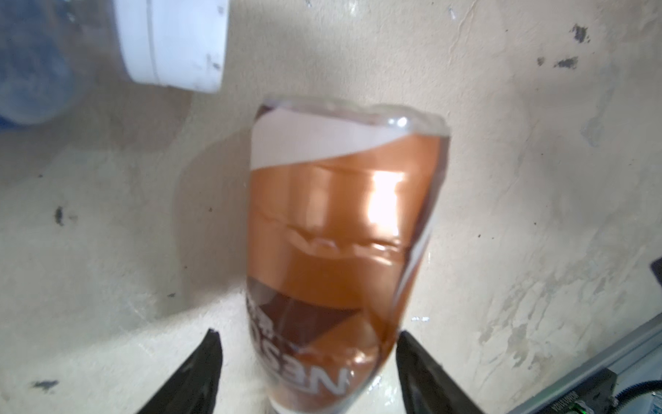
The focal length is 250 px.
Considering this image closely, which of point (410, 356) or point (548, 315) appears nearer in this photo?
point (410, 356)

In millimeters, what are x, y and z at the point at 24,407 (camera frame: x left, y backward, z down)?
(119, -86, 73)

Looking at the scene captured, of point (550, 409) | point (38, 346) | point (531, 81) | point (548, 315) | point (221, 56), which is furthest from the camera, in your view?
point (550, 409)

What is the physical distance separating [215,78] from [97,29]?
2.2cm

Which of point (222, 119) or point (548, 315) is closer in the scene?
point (222, 119)

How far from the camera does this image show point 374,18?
11.0 cm

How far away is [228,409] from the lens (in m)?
0.125

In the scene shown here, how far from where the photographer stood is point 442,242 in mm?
164

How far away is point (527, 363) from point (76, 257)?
347mm

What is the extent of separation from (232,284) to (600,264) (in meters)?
0.345

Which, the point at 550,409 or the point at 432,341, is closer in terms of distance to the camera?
the point at 432,341

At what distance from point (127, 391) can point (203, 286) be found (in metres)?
0.054

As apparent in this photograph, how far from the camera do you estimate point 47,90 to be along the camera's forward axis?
4.3 cm

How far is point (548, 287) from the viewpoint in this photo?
236 millimetres

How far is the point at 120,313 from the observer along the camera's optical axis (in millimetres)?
93

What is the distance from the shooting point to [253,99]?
96 millimetres

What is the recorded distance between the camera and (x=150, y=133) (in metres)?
0.084

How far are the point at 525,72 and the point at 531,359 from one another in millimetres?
241

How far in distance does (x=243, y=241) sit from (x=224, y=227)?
10 millimetres

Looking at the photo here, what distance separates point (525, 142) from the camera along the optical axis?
0.575ft

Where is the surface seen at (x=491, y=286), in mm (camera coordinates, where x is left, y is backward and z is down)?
(-119, -199, 56)

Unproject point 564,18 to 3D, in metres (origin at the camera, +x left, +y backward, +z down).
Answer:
(-0.141, -0.163, -0.108)

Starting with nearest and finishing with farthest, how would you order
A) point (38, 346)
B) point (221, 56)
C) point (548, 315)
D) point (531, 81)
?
point (221, 56)
point (38, 346)
point (531, 81)
point (548, 315)
